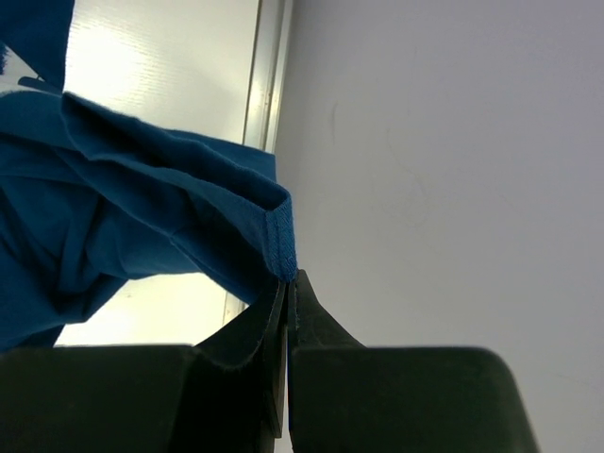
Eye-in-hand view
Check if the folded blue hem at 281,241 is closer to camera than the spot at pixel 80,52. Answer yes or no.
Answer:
yes
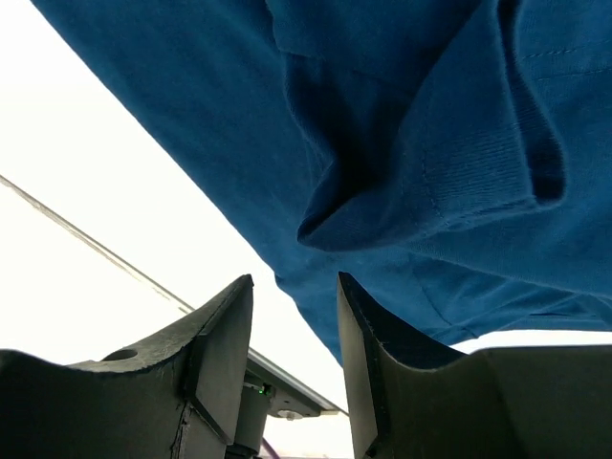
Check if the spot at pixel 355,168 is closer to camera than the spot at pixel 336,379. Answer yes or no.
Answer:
yes
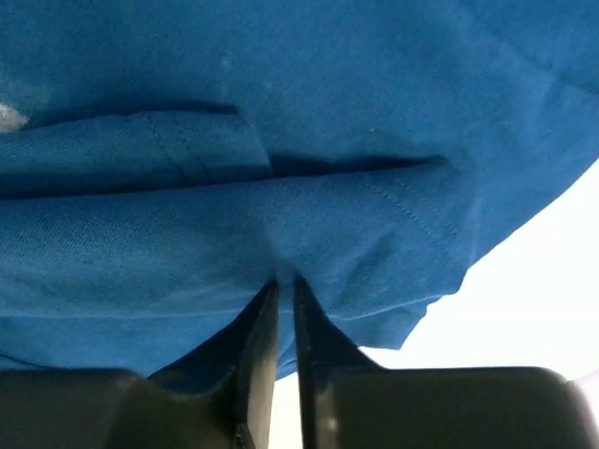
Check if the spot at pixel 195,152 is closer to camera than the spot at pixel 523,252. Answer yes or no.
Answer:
yes
